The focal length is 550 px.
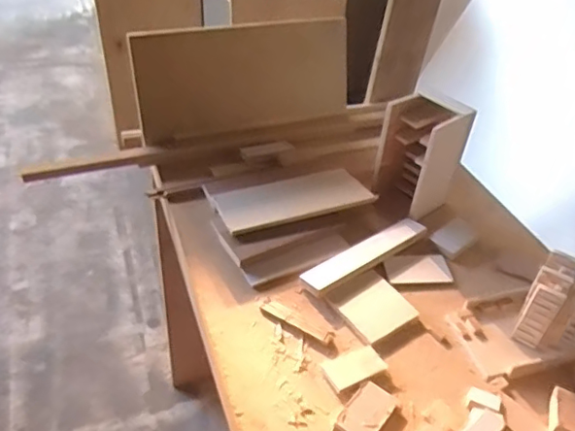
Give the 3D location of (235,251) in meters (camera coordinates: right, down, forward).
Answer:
(-0.072, 0.051, 0.773)

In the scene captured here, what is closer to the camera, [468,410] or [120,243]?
[468,410]

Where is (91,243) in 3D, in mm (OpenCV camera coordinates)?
(-683, 97, 1933)

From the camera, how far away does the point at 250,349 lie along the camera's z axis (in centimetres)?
67.5

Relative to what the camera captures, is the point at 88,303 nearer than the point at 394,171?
No

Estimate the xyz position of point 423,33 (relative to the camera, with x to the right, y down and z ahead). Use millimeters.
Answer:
(254, -338, 1029)

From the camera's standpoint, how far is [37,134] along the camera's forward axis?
2313mm

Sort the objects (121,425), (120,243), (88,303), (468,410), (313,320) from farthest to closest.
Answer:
(120,243) > (88,303) > (121,425) > (313,320) > (468,410)

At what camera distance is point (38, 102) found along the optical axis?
7.942ft

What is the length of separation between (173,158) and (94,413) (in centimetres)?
90.1

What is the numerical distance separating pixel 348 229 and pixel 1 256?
4.839 ft

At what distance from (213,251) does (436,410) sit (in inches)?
14.19

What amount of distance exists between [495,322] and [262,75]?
1.756ft

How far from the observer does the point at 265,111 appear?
3.170 ft

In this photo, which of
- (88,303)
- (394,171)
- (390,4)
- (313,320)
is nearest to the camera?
(313,320)

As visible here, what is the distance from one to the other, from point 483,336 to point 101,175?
1.787m

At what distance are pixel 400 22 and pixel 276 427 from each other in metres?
0.748

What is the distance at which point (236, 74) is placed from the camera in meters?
0.923

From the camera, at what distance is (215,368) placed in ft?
2.159

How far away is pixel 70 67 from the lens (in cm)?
268.5

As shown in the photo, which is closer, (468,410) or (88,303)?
(468,410)

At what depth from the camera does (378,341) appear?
0.698 m

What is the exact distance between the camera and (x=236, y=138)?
0.968m
